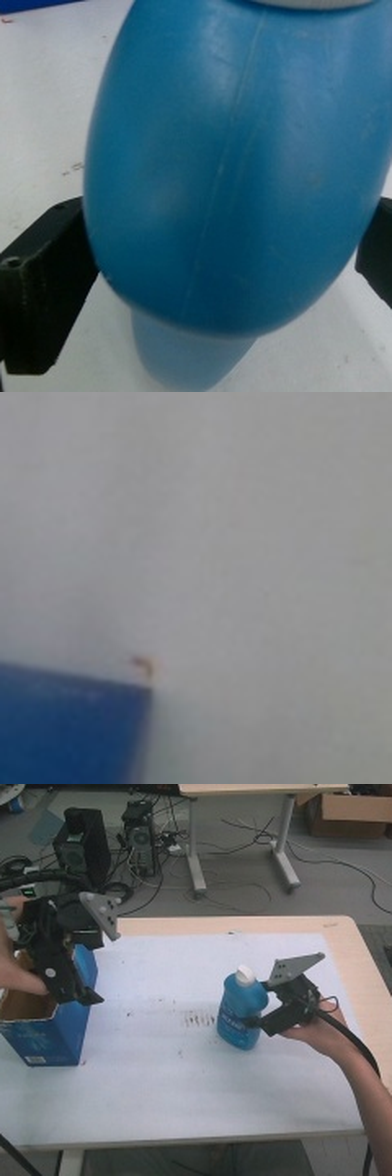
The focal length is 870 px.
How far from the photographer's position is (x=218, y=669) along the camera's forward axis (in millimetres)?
387

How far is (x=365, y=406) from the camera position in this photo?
1.206 ft

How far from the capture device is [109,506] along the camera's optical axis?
0.38 m

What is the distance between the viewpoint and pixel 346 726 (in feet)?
1.28

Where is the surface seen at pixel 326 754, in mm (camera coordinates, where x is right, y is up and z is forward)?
(53, -69, 392)

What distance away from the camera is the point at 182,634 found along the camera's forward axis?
38.5 centimetres

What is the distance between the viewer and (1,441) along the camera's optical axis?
373 millimetres

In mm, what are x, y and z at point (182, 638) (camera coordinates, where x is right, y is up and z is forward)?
(-7, -21, 385)

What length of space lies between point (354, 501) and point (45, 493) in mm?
130

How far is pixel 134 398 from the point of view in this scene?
369mm

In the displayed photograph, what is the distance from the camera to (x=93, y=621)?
1.262ft

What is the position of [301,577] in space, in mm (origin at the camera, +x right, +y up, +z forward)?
(43, 5, 380)

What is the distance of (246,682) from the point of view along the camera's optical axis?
0.39 m
